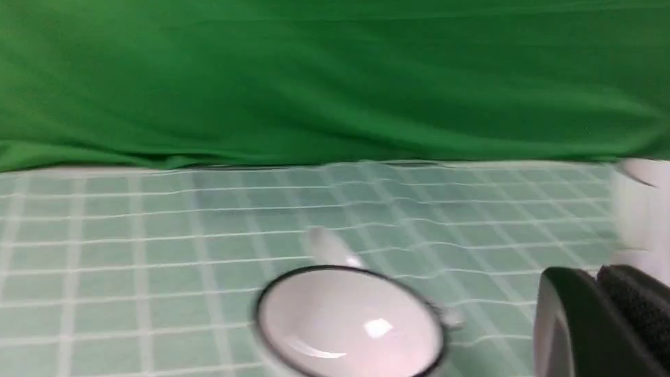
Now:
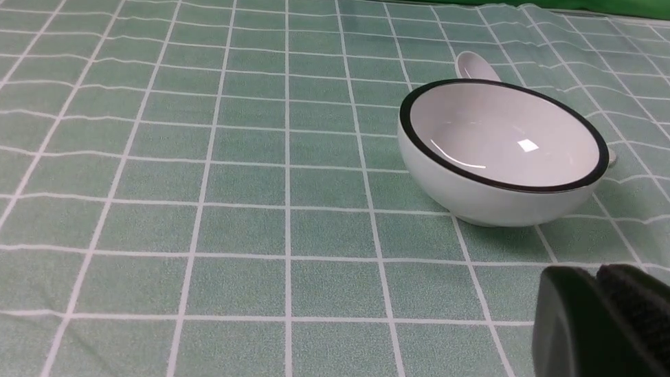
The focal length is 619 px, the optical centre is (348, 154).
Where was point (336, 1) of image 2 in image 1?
[184, 175]
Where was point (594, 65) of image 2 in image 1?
[431, 218]
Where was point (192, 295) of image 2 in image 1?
out of view
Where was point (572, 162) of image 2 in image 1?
[419, 345]
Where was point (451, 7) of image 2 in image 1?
[297, 170]
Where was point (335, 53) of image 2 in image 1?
[187, 234]
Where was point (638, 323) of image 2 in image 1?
on the gripper
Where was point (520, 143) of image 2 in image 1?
[372, 326]
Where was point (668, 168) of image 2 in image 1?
[503, 319]
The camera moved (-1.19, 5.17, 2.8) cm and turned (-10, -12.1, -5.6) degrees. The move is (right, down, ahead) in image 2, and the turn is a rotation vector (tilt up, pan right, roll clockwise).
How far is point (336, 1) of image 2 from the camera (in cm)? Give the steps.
Match in image 1: (184, 175)
Lens distortion: small
Corrected for the turn = (184, 175) rotated by (10, 12.1, 5.6) degrees = (321, 58)
Disparity in y = 58 − 1 = 57 px
Pixels from centre = 58 − 154 = -96 px
Depth = (focal length × move down − pixels from centre × move ahead) / disparity = (619 × 5.17 − (-96) × 2.8) / 57 = (3200.23 − (-268.8)) / 57 = 3469.03 / 57 = 60.9 cm
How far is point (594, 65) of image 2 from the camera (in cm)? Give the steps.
Match in image 1: (431, 218)
Lens distortion: small
Corrected for the turn = (431, 218) rotated by (10, 12.1, 5.6) degrees = (568, 125)
Disparity in y = 125 − 65 = 60 px
Pixels from centre = 125 − 154 = -29 px
Depth = (focal length × move down − pixels from centre × move ahead) / disparity = (619 × 5.17 − (-29) × 2.8) / 60 = (3200.23 − (-81.2)) / 60 = 3281.43 / 60 = 54.7 cm
